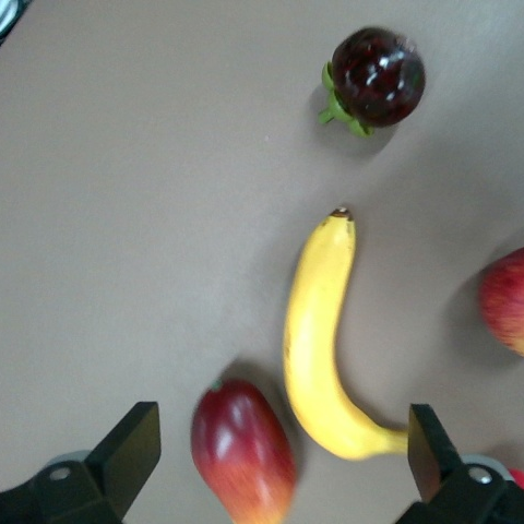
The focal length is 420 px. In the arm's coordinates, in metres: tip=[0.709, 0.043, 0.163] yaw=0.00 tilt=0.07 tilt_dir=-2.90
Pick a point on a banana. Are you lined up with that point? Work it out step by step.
Banana: at (313, 349)
Where the gripper would land: (309, 337)
Gap right in the picture: about 0.003 m
Gap up in the picture: about -0.009 m
Picture right, in the arm's axes = (cos(yaw), sin(yaw)) = (cos(0.00), sin(0.00)) = (1.000, 0.000)
Picture up, in the arm's axes = (-sin(yaw), cos(yaw)) = (0.000, 1.000)
Move = gap right * picture right + gap up * picture up = 0.003 * (1.000, 0.000) + (-0.009) * (0.000, 1.000) = (0.003, -0.009) m
New position = tip + move = (0.709, 0.043) + (0.003, -0.009) = (0.712, 0.034) m
Length of the move = sqrt(0.003^2 + (-0.009)^2) = 0.009 m
Lined up (within 0.02 m)? 0.009 < 0.02, so yes
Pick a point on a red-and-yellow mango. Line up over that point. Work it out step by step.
Red-and-yellow mango: at (242, 451)
Where the gripper would land: (309, 337)
Gap right in the picture: about -0.047 m
Gap up in the picture: about -0.077 m
Picture right, in the arm's axes = (cos(yaw), sin(yaw)) = (cos(0.00), sin(0.00)) = (1.000, 0.000)
Picture up, in the arm's axes = (-sin(yaw), cos(yaw)) = (0.000, 1.000)
Move = gap right * picture right + gap up * picture up = -0.047 * (1.000, 0.000) + (-0.077) * (0.000, 1.000) = (-0.047, -0.077) m
New position = tip + move = (0.709, 0.043) + (-0.047, -0.077) = (0.662, -0.034) m
Length of the move = sqrt((-0.047)^2 + (-0.077)^2) = 0.090 m
Lined up already (within 0.02 m)? 0.090 >= 0.02, so no
